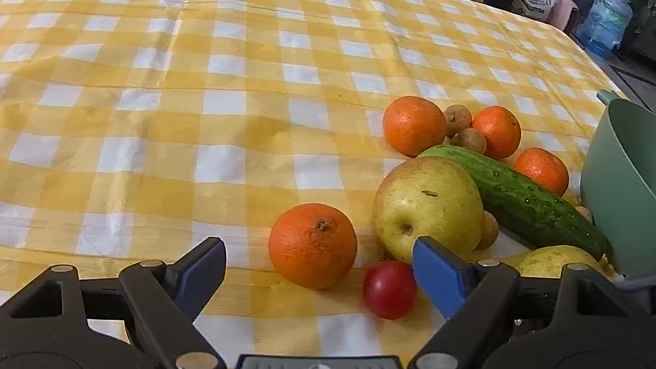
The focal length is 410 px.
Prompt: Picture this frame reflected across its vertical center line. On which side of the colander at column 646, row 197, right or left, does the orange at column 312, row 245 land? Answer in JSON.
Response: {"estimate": "right"}

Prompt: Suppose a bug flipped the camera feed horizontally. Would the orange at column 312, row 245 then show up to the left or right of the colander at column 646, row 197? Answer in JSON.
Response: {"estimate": "right"}

